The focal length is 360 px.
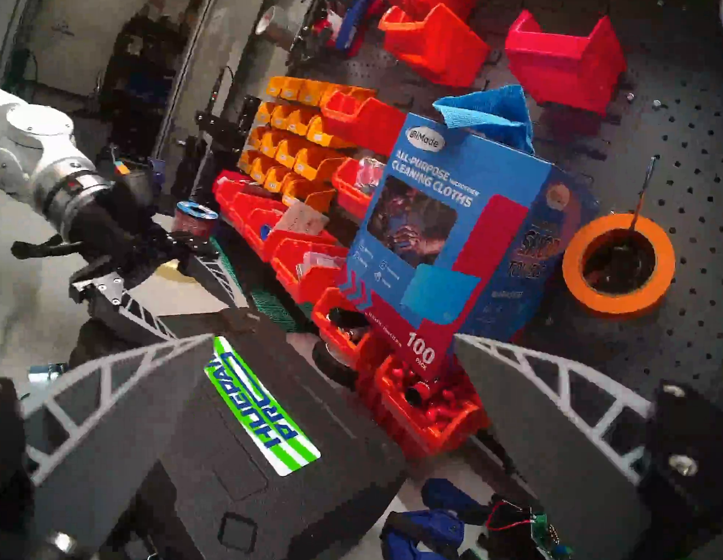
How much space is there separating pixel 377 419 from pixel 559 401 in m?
0.476

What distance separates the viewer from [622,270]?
377mm

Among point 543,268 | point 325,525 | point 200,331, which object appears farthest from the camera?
point 543,268

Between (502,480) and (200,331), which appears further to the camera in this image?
(502,480)

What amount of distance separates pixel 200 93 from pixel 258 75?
541mm

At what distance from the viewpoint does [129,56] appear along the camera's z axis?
3.398 meters

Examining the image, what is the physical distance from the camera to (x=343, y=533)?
24.5cm

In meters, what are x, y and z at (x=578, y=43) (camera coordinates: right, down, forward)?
(0.231, -0.241, 0.322)

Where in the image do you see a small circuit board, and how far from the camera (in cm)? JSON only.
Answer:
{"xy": [542, 530], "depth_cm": 36.4}

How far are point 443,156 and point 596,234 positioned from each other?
197mm

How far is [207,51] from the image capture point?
1.691 meters

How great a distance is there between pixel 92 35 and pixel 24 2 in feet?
8.928

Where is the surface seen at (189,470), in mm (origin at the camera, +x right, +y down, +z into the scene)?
(-106, 122, 212)

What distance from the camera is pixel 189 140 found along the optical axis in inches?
37.87

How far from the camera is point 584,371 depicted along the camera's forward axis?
3.09 inches

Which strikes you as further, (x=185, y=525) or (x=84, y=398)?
(x=185, y=525)

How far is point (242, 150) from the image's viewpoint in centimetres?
90.3

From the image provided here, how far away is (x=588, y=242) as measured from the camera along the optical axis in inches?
15.31
